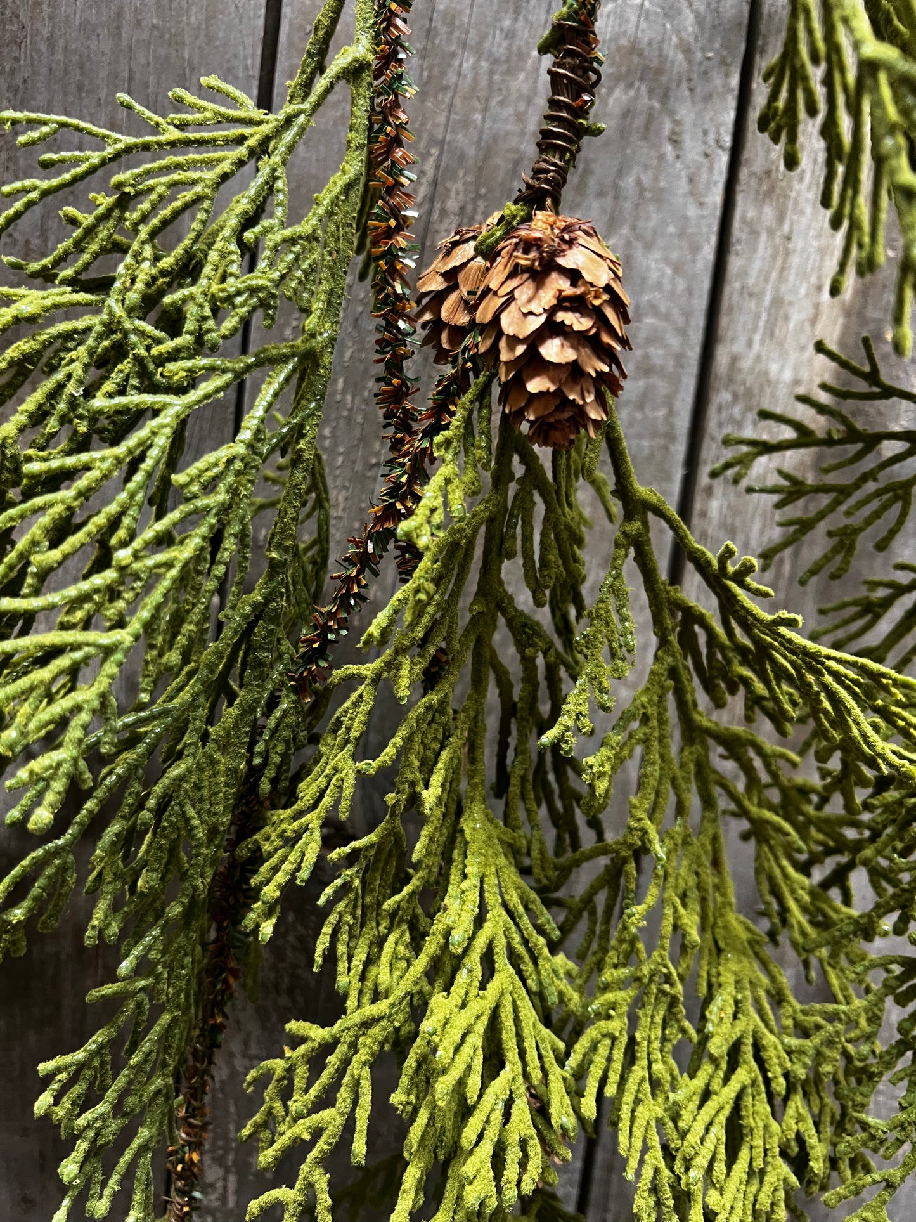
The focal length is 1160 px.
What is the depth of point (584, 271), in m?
0.201
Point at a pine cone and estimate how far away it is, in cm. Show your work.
Pixel: (554, 326)
Edges: (549, 214), (562, 449)
Span in the image = sqrt((562 - 549)^2 + (449 - 214)^2) = 235 px
Actual span ≈ 4.1 cm
Depth = focal length * actual span / span in the image = 1160 * 4.1 / 235 = 20.2 cm
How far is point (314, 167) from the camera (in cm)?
27.6
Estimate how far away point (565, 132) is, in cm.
21.6
